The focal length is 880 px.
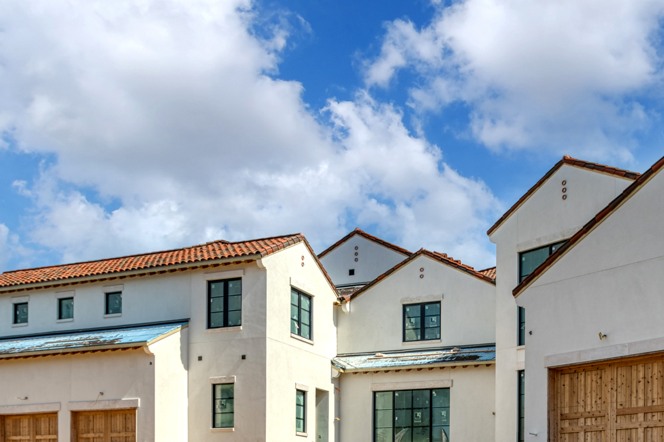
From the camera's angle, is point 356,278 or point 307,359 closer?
point 307,359

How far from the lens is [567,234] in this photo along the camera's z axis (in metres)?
22.1

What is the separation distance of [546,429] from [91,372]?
13.4m

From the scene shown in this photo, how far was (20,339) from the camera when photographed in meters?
28.5

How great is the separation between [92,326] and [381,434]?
31.2ft

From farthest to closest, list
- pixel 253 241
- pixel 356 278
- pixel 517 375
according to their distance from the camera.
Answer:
pixel 356 278
pixel 253 241
pixel 517 375

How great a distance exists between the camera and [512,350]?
23.2m

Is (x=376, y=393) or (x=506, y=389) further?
(x=376, y=393)

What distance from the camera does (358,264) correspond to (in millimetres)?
33478

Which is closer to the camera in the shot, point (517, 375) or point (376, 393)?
point (517, 375)

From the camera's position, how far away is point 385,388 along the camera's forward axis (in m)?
27.0

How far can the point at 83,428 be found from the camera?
25381 mm

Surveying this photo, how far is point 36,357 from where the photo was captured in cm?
2600

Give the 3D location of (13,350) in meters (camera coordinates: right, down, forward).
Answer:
(-9.29, 3.85, 26.58)

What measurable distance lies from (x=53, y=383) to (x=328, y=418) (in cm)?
817

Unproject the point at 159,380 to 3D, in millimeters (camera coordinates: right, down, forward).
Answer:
(-4731, 4401, 24458)

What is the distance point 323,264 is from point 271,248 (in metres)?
8.52

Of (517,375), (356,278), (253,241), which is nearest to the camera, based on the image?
(517,375)

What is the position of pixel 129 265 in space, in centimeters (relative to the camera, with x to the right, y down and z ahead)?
(-620, 141, 2771)

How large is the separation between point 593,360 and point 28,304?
752 inches

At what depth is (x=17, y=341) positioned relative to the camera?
93.1ft

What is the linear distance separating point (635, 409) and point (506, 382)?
23.1 feet

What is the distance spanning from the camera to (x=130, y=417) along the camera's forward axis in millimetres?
24645
